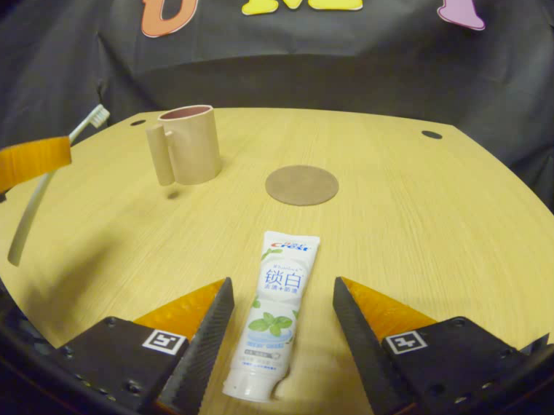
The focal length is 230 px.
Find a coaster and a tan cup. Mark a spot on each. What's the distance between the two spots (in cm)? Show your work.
Coaster: pixel (302, 185), depth ≈ 30.4 cm
Tan cup: pixel (183, 136), depth ≈ 26.4 cm
Gap in the image plane ≈ 16.4 cm
Depth gap = 30.4 - 26.4 = 4.0 cm
Distance = √(gap in the image plane² + depth gap²) = √(16.4² + 4.0²) = 16.9 cm
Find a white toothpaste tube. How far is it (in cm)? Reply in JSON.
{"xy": [289, 250], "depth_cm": 19.0}
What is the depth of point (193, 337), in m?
0.07
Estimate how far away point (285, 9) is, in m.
0.49
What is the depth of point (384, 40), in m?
0.46
